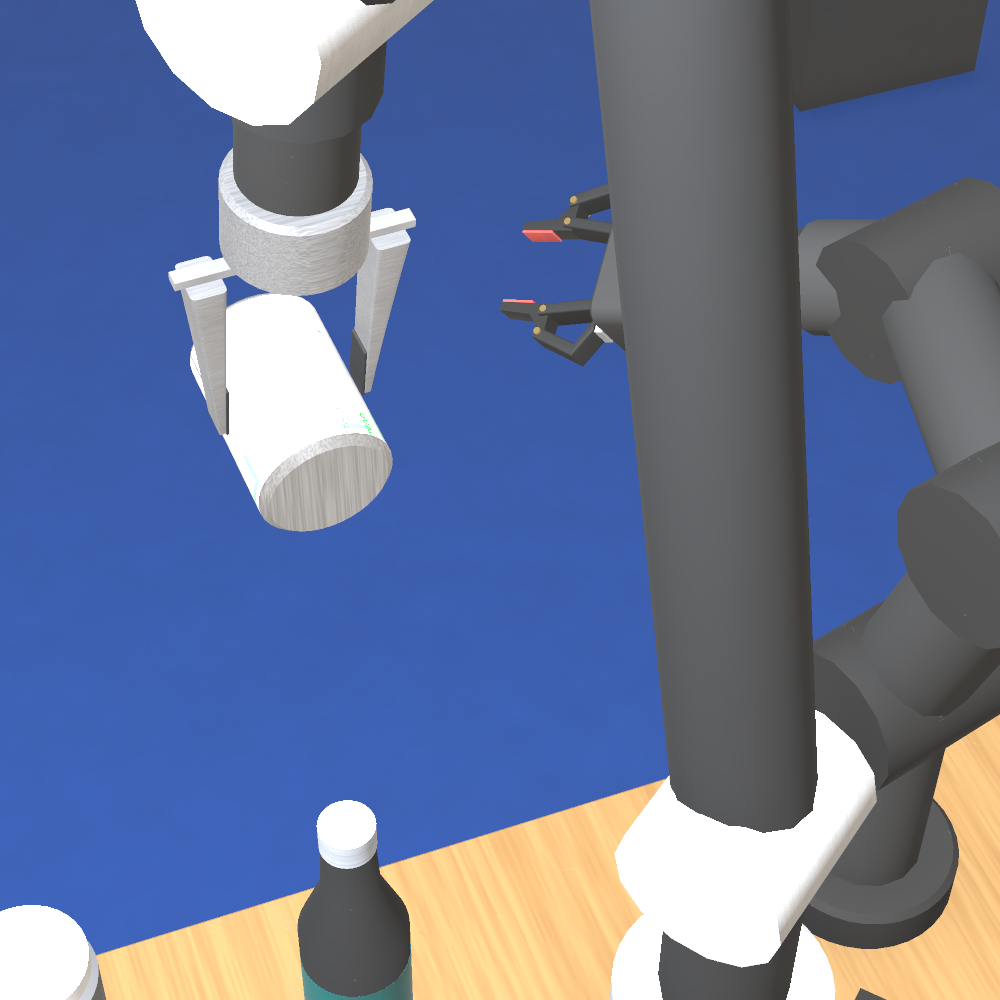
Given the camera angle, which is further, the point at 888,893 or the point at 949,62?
the point at 949,62

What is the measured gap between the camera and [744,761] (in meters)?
1.117

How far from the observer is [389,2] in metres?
0.945

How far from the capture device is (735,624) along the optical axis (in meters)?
1.053

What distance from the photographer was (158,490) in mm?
2626

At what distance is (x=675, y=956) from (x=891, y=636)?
0.221 metres

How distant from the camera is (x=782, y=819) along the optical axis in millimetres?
1153

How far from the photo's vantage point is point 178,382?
2746 mm

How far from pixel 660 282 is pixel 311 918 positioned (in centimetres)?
44.4

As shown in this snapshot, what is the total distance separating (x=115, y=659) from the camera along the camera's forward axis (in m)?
2.458

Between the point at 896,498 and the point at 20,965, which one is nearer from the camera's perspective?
the point at 20,965

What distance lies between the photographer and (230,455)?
2665mm

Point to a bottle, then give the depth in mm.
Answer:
(353,916), 1187 mm

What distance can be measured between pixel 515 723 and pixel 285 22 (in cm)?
155.1

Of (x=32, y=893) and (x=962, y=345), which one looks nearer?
(x=962, y=345)

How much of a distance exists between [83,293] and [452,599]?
0.679m

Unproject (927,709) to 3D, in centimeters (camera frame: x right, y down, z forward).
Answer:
(22.8, 11.2, 122.5)

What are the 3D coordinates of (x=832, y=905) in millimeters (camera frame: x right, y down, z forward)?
(196, 240, 1357)
